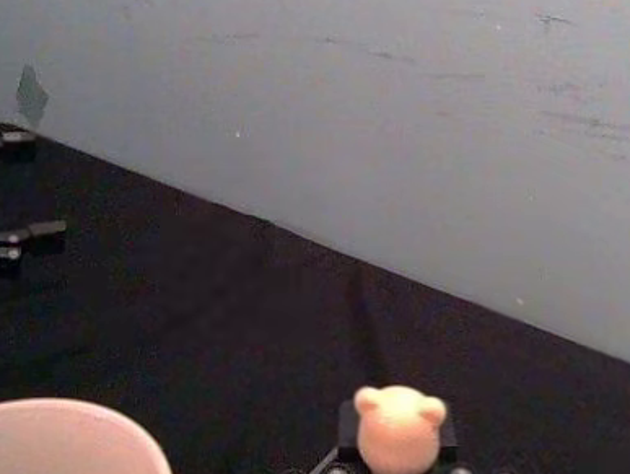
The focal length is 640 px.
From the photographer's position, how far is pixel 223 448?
366 millimetres

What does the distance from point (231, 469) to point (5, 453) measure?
113 mm

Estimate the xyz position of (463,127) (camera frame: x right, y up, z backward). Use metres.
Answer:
(0.108, 0.080, -0.459)

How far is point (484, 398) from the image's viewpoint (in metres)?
0.404

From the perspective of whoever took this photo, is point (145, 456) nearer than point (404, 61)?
Yes

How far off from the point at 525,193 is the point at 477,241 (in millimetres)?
58

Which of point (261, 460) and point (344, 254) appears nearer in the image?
point (261, 460)

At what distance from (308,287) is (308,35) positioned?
0.202m

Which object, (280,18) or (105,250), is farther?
(105,250)

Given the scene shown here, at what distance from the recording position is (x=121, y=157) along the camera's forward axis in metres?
0.724

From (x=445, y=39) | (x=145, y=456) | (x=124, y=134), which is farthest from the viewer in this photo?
(x=124, y=134)

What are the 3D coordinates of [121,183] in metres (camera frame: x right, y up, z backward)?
(-0.198, 0.056, -0.675)

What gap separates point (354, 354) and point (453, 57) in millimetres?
219

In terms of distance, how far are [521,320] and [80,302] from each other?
0.334 m

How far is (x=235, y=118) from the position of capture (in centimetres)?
59.7

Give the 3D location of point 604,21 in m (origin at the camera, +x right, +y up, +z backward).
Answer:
(0.177, 0.131, -0.373)

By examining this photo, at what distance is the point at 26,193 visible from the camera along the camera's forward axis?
0.652 metres

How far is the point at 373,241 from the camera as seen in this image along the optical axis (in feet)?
1.806

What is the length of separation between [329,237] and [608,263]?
241mm

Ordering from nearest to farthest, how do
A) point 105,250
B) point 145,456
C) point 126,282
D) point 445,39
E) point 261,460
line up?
point 145,456 → point 261,460 → point 445,39 → point 126,282 → point 105,250

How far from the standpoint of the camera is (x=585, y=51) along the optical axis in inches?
15.23

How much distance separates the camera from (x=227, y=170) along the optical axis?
63.0cm

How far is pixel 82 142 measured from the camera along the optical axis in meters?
0.759
